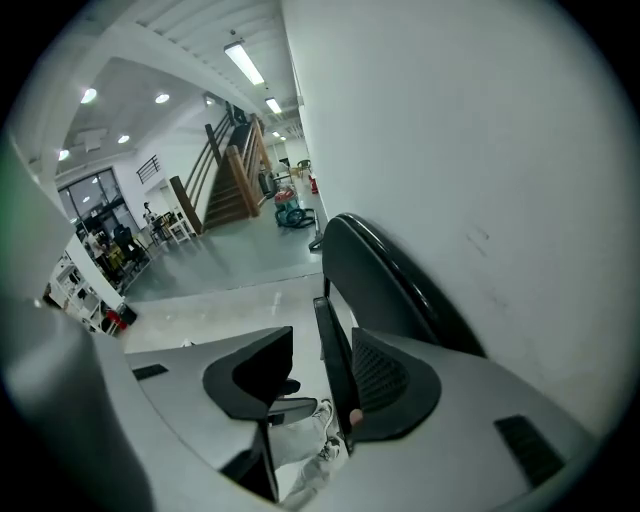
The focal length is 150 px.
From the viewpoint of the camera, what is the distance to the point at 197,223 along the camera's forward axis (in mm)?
2609

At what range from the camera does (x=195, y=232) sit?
8.724 ft

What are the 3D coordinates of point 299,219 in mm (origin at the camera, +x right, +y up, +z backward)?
(-293, 449, -1834)

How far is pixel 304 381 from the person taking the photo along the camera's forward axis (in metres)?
0.776

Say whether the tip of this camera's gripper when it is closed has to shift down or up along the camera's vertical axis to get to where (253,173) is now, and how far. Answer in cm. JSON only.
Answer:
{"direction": "up", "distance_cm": 185.5}

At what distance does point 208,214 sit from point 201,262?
1.889 metres

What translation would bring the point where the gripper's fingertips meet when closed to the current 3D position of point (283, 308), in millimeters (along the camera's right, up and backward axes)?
(-340, -411, -1155)

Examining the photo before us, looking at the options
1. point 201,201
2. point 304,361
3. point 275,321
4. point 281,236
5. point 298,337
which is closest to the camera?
point 304,361

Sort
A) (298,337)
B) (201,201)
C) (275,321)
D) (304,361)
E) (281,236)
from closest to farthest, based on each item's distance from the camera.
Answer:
1. (304,361)
2. (298,337)
3. (275,321)
4. (281,236)
5. (201,201)

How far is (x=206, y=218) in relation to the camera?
2.879 metres

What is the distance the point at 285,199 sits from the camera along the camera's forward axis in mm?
1771

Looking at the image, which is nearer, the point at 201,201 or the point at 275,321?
the point at 275,321

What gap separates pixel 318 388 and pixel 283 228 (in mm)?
1735

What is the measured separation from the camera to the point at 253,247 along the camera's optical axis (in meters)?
1.683

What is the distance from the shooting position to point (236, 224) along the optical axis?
2563 millimetres

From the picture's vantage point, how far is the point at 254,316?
123.9 cm

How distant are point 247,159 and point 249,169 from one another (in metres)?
0.208

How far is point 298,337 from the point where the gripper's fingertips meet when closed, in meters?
1.089

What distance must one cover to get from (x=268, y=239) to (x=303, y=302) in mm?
915

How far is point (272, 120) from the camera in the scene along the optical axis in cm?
403.8

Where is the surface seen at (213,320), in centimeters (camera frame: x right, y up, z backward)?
(-110.4, -65.5, -125.9)

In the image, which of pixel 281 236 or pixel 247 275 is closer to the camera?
pixel 247 275

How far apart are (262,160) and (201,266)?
3.552 metres

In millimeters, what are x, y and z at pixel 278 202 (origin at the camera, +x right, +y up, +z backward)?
(-555, 662, -1782)

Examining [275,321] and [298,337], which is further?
[275,321]

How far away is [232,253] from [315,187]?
6.966 feet
